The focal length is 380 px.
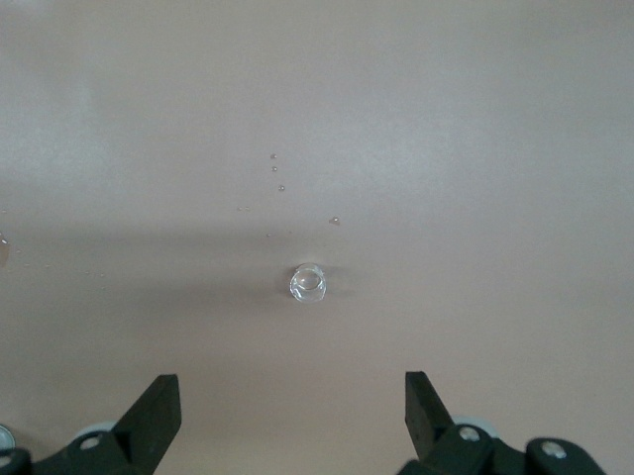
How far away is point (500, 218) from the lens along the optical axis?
590 millimetres

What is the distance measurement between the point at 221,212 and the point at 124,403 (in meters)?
0.361

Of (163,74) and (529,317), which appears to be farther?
(529,317)

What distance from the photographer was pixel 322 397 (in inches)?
24.82

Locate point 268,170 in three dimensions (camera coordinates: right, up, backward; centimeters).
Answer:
(-7.7, 10.4, -58.3)

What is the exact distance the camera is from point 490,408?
2.071 feet

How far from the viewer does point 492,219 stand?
59.0 cm

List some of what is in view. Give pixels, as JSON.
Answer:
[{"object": "tiny clear glass cup", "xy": [309, 284]}]

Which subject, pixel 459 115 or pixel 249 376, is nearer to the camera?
pixel 459 115

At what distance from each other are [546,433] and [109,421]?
0.732 metres

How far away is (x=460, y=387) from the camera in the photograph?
2.056 feet

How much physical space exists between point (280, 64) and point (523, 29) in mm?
358

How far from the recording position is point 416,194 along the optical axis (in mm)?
586

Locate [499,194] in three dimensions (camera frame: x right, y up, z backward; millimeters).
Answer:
(276, 68, -585)

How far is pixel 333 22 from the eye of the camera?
554 millimetres

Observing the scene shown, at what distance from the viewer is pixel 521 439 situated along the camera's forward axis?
0.638 metres

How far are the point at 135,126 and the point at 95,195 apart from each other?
12.4 centimetres

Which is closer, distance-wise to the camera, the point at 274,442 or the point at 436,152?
the point at 436,152
